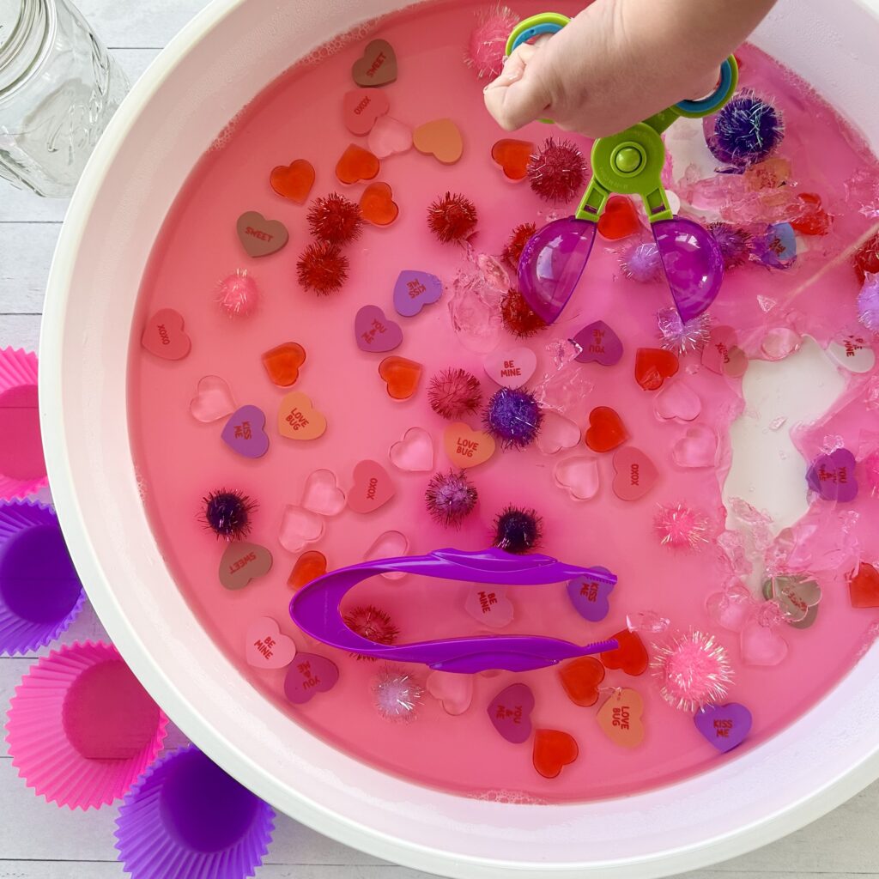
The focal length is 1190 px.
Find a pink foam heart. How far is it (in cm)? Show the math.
Position in the image: (268, 645)
Edges: (250, 624), (287, 664)
Apparent size = √((287 − 250)² + (664 − 624)²) = 54 px
Physical size ≈ 2.4 cm
Distance from the camera = focal length × physical size ÷ apparent size = 1190 × 2.4 ÷ 54 = 52.9 cm
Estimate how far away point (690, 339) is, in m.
0.522
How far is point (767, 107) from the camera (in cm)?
51.6
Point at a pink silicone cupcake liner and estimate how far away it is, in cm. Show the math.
Position in the image: (83, 727)
Edges: (81, 808), (83, 643)
Apparent size = √((83 − 81)² + (808 − 643)²) = 165 px
Physical size ≈ 7.7 cm
Distance from the camera = focal length × physical size ÷ apparent size = 1190 × 7.7 ÷ 165 = 55.5 cm
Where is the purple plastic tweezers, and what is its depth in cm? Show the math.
Position in the image: (448, 651)
Edges: (290, 609), (617, 645)
Apparent size = √((617 − 290)² + (645 − 609)²) = 329 px
Physical size ≈ 14.0 cm
Distance from the camera = focal length × physical size ÷ apparent size = 1190 × 14.0 ÷ 329 = 50.6 cm
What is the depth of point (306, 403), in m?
0.530
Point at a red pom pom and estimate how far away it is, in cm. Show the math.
Position in the image: (557, 171)
Edges: (554, 200), (560, 141)
Apparent size = √((560 − 554)² + (200 − 141)²) = 59 px
Physical size ≈ 2.6 cm
Distance from the camera = focal length × physical size ÷ apparent size = 1190 × 2.6 ÷ 59 = 52.4 cm
